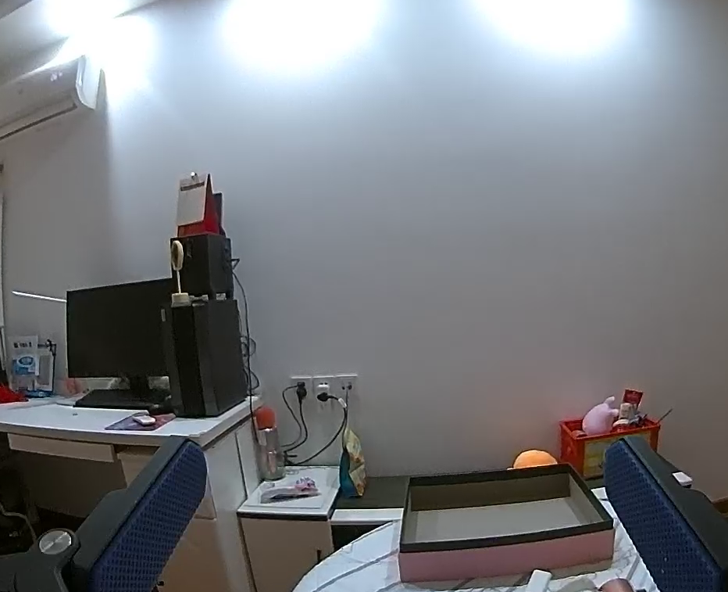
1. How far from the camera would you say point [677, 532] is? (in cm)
6.8 cm
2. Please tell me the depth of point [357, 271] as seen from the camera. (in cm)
171.3 cm
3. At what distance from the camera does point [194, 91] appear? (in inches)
71.6 in
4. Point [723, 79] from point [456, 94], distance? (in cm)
125.0 cm
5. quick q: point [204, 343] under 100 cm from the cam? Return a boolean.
False
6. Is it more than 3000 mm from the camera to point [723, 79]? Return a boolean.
False
